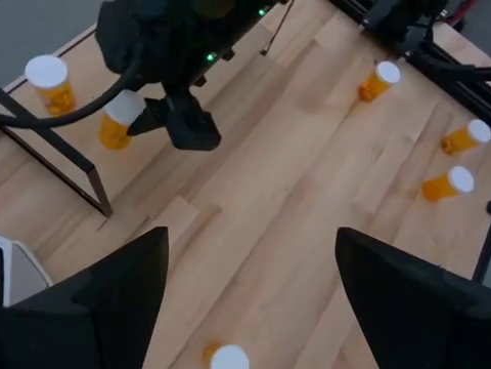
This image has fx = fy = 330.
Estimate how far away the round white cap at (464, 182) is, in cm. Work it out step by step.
True span ~ 4.6 cm
Endpoints: (451, 169), (472, 190)
Span in the image = sqrt((472 - 451)**2 + (190 - 169)**2) = 30 px
Depth = focal length * true span / span in the image = 330 * 4.6 / 30 = 50.6 cm
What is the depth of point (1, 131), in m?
0.453
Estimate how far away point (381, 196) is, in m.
0.567
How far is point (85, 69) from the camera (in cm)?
46.4
